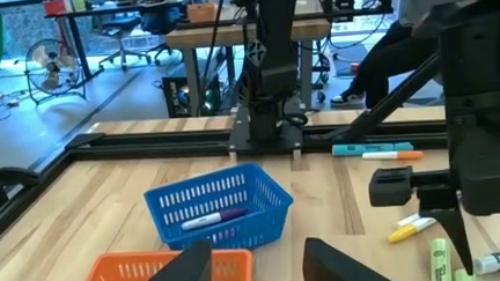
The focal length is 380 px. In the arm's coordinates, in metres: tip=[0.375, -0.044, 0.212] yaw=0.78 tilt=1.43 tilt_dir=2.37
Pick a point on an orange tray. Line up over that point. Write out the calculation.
Orange tray: pixel (124, 270)
Where the gripper would land: below the image
Gap right in the image ≈ -0.137 m
Gap up in the image ≈ 0.207 m
Image right, in the arm's axes = (cos(yaw), sin(yaw)) = (cos(0.78), sin(0.78)) = (0.711, 0.703)
Image up, in the arm's axes = (-sin(yaw), cos(yaw)) = (-0.703, 0.711)
Move = gap right × image right + gap up × image up = -0.137 × (0.711, 0.703) + 0.207 × (-0.703, 0.711) = (-0.243, 0.051) m
Target = tip + move = (0.375, -0.044) + (-0.243, 0.051) = (0.132, 0.007) m
Distance to move = √((-0.243)² + 0.051²) = 0.248 m
Lined up before the move (within 0.02 m)? 0.248 ≥ 0.02, so no
